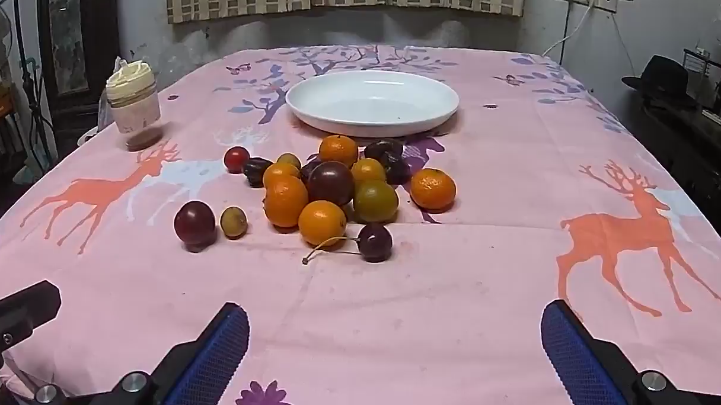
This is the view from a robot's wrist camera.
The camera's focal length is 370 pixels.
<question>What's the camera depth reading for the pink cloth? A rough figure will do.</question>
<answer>Approximately 0.18 metres.</answer>
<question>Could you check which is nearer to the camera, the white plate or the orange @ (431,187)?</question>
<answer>The orange.</answer>
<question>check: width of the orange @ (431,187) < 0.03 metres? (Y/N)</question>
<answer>N.</answer>
